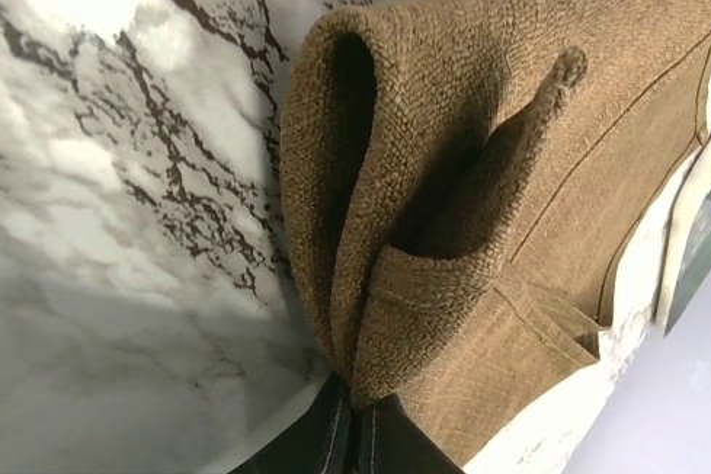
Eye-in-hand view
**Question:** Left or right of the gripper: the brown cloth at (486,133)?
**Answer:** Should be right.

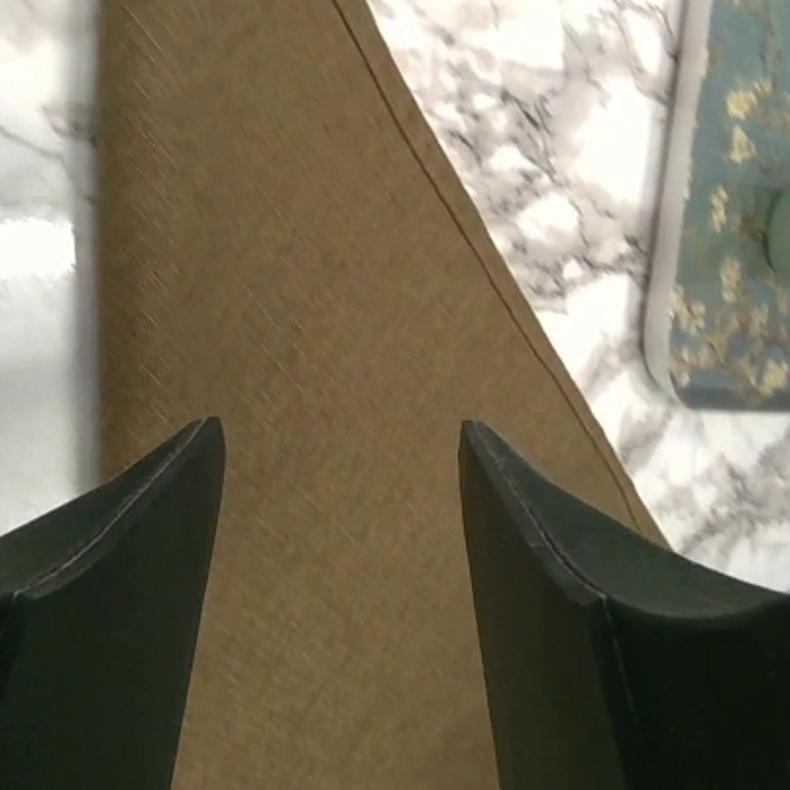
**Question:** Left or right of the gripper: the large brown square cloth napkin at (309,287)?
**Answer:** Should be left.

